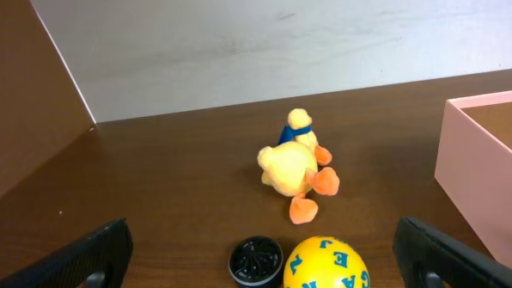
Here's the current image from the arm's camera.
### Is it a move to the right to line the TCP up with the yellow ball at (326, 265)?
Yep.

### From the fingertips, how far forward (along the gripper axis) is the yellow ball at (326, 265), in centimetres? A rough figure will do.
7

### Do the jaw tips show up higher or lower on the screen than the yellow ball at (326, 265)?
Higher.

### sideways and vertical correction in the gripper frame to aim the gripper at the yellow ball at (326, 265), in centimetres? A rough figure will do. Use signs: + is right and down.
5, 11

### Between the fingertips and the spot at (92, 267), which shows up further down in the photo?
The spot at (92, 267).

